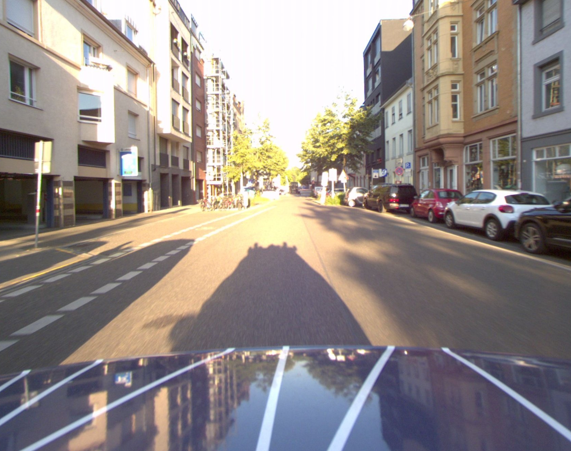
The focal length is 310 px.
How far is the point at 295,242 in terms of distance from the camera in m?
9.57

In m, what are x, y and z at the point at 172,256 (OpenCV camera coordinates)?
(-3.02, 0.79, 8.41)

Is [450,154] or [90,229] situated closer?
[90,229]

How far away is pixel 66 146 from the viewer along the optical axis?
1335 cm

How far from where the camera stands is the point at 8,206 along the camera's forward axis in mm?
21255

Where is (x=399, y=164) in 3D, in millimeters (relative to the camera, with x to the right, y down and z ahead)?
(10656, -5790, 28529)

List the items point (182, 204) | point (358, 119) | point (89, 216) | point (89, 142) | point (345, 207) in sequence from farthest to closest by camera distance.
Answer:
point (182, 204) > point (358, 119) > point (345, 207) > point (89, 216) > point (89, 142)

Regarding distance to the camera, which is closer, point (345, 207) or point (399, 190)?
point (399, 190)

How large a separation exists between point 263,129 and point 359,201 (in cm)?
1876

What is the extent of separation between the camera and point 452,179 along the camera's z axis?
65.3ft

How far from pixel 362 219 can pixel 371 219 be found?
17.2 inches

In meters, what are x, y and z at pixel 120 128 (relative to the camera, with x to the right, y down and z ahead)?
(-9.56, -5.65, 17.48)

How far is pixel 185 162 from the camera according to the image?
93.1 feet

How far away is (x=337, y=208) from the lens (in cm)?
2339

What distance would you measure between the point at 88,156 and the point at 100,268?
1050 cm

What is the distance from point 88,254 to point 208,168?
26.9 metres

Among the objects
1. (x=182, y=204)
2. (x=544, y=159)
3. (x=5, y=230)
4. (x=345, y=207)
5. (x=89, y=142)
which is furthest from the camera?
(x=182, y=204)

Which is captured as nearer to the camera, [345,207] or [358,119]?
[345,207]

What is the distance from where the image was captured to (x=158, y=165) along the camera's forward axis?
22741 mm

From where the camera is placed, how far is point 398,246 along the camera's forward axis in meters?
8.64

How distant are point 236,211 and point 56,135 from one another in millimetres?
11793

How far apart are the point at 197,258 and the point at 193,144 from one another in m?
25.0

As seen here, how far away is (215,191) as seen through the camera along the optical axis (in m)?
40.3
